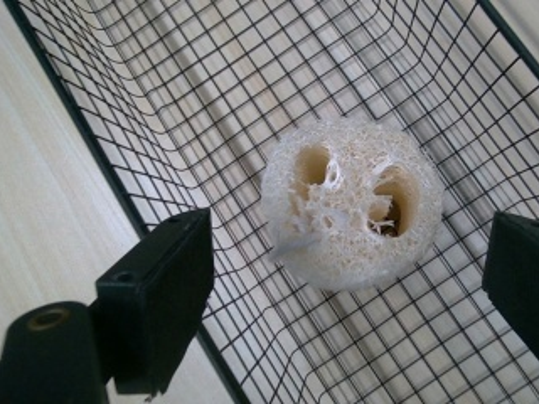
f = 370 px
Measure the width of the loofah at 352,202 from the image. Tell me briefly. Side to side, the width of the loofah at 352,202 is about 5.9 centimetres.
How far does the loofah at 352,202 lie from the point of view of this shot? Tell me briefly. Along the camera's viewing axis, the loofah at 352,202 is 12.0 centimetres out.
